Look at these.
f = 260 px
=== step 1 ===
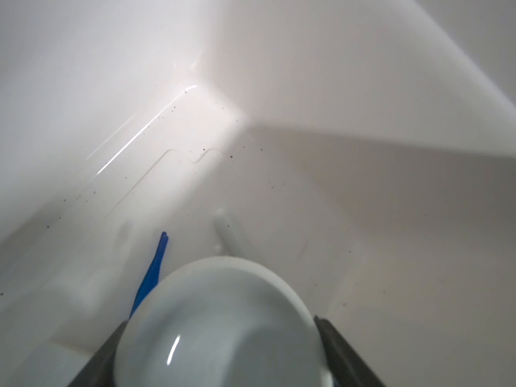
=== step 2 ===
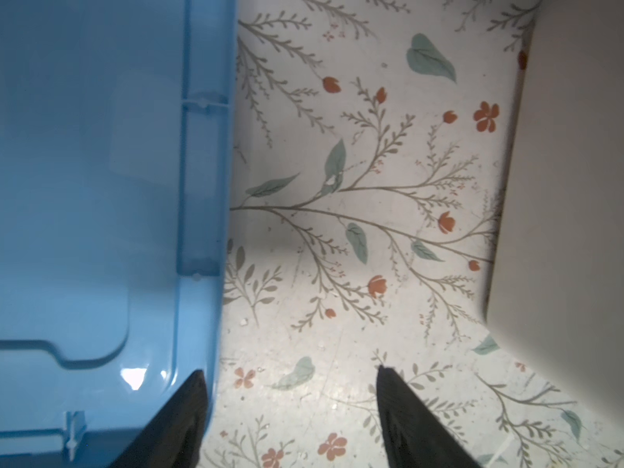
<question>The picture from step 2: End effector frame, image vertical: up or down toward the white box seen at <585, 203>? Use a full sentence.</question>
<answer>For the fingers to point right at the white box seen at <585, 203>, the wrist-cam view says move up.</answer>
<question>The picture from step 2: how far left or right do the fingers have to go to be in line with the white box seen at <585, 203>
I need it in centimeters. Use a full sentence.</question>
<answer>The left/right gap between the gripper fingers and the white box seen at <585, 203> measures 12.5 centimetres to the right.</answer>
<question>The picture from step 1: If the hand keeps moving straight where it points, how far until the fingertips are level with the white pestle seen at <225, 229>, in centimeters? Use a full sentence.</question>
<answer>The axial distance from the jaws to the white pestle seen at <225, 229> is 8.9 centimetres.</answer>
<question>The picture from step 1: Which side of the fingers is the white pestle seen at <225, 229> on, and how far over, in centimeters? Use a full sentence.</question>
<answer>The left-right offset of the white pestle seen at <225, 229> with respect to the end effector is 0.4 centimetres to the right.</answer>
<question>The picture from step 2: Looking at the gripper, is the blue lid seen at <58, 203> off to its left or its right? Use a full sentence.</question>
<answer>With the gripper as reference, the blue lid seen at <58, 203> sits to the left.</answer>
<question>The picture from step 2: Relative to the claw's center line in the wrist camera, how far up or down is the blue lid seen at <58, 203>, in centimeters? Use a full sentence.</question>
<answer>To bring the jaws onto the blue lid seen at <58, 203> vertically in the wrist view, the gripper should travel 4.6 centimetres up.</answer>
